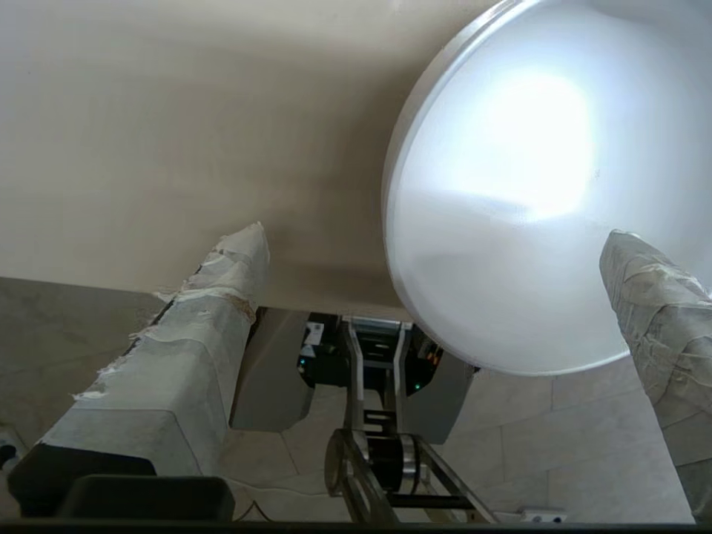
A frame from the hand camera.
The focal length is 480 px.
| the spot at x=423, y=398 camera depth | 116 cm |
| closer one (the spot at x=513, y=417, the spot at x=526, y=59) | the spot at x=526, y=59 |
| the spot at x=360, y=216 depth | 19 cm |
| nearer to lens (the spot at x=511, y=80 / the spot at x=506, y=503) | the spot at x=511, y=80 |
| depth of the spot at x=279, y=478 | 158 cm |
